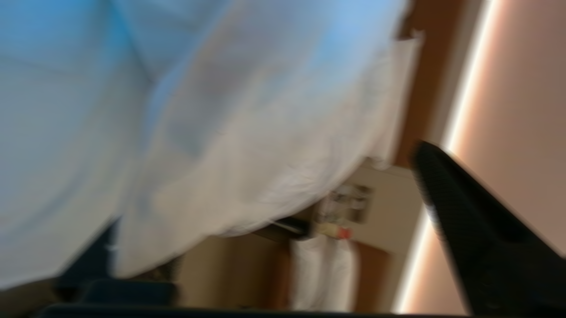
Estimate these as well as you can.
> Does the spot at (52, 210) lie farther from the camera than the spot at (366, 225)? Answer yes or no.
No.
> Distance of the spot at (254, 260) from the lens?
5.4 feet.
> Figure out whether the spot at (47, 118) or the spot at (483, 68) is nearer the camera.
The spot at (47, 118).
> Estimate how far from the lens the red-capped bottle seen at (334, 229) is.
5.4 feet.
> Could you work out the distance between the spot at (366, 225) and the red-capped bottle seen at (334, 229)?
0.8 feet.
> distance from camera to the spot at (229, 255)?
5.5 feet.
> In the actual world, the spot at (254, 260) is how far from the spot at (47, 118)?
5.3 feet.
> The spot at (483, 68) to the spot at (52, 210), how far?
6.0 feet.
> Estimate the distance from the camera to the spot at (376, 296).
5.7 feet.
